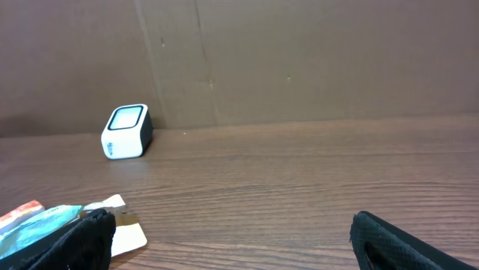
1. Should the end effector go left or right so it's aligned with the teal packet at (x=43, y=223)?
left
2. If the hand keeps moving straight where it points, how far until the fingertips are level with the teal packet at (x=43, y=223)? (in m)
0.162
